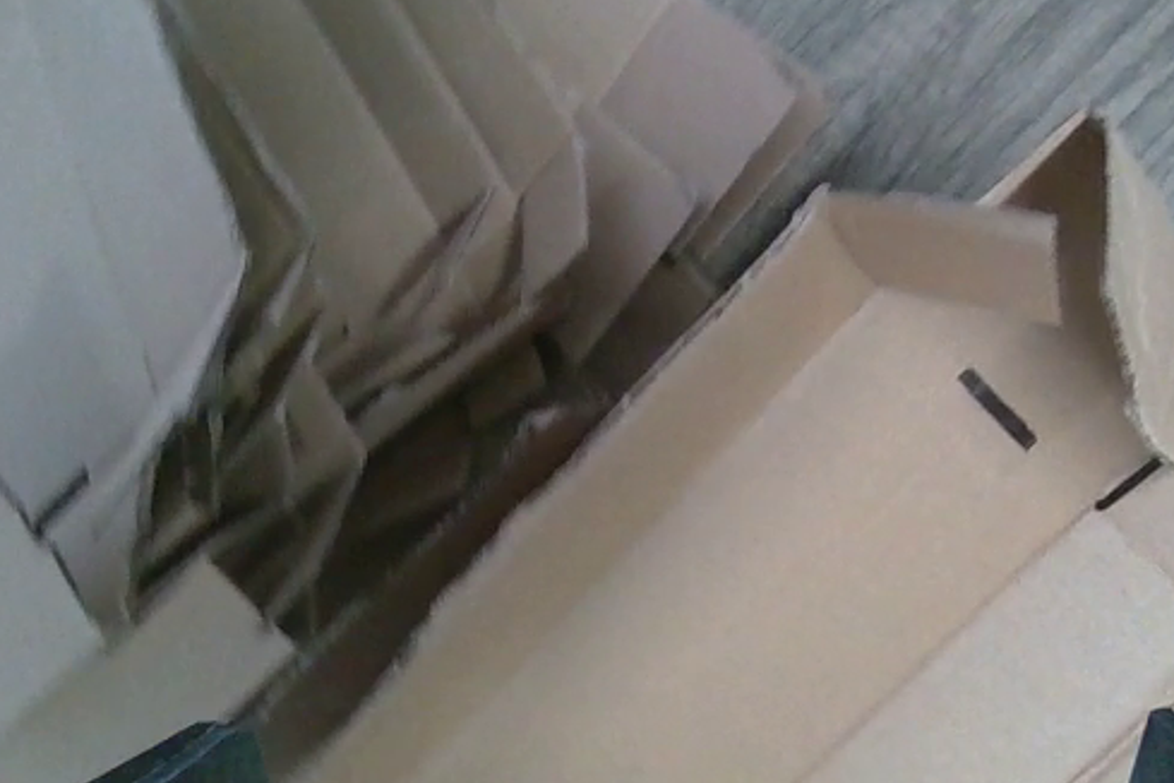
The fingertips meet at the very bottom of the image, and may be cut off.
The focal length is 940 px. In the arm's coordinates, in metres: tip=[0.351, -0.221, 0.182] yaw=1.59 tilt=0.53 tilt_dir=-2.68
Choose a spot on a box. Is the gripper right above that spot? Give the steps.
Box: pixel (774, 716)
Going straight down, the gripper lands at: (842, 593)
Offset right in the picture ≈ -0.020 m
Offset up in the picture ≈ -0.035 m
Picture right, in the arm's axes = (cos(yaw), sin(yaw)) = (cos(1.59), sin(1.59)) = (-0.019, 1.000)
Picture up, in the arm's axes = (-sin(yaw), cos(yaw)) = (-1.000, -0.019)
Move = offset right × picture right + offset up × picture up = -0.020 × (-0.019, 1.000) + (-0.035) × (-1.000, -0.019) = (0.035, -0.019) m
Target = tip + move = (0.351, -0.221) + (0.035, -0.019) = (0.386, -0.240) m
Distance to move = √(0.035² + (-0.019)²) = 0.040 m
Lined up (within 0.02 m)? 0.040 ≥ 0.02, so no
